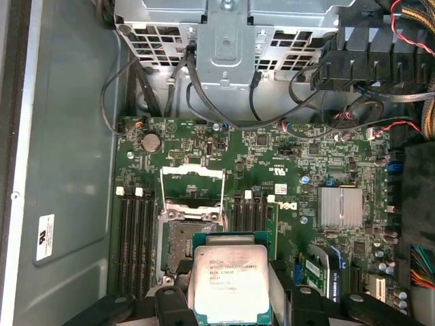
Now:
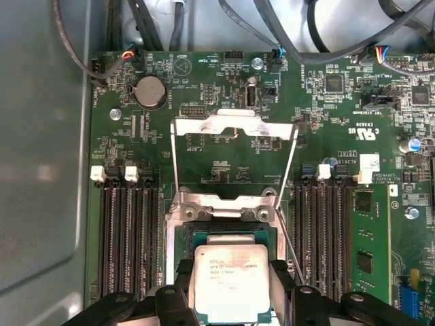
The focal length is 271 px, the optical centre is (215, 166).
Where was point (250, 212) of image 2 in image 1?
[206, 216]
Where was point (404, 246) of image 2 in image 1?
[298, 239]
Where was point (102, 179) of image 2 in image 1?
[122, 194]
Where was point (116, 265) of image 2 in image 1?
[128, 244]
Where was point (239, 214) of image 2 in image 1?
[200, 217]
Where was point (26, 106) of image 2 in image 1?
[88, 159]
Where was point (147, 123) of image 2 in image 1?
[149, 160]
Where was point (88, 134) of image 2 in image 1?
[113, 166]
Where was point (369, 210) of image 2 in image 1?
[270, 218]
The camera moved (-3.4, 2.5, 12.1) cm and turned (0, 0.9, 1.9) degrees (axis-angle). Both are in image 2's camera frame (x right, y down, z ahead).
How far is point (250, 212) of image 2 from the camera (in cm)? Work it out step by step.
Same point in image 1: (206, 216)
Lens distortion: small
Corrected for the turn = (206, 216) rotated by (0, -0.9, -1.9) degrees = (203, 216)
Disparity in x = 203 - 250 = -47 px
Pixels from centre = 203 - 215 = -12 px
Depth = (focal length * move right - pixels from centre * move ahead) / disparity = (271 * (-3.4) - (-12) * 12.1) / (-47) = (-921.4 - (-145.2)) / (-47) = -776.2 / (-47) = 16.5 cm
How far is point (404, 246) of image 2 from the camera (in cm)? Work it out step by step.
Same point in image 1: (298, 239)
Lens distortion: small
Corrected for the turn = (298, 239) rotated by (0, -0.9, -1.9) degrees = (296, 236)
Disparity in x = 296 - 404 = -108 px
Pixels from centre = 296 - 215 = 81 px
Depth = (focal length * move right - pixels from centre * move ahead) / disparity = (271 * (-3.4) - 81 * 12.1) / (-108) = (-921.4 - 980.1) / (-108) = -1901.5 / (-108) = 17.6 cm
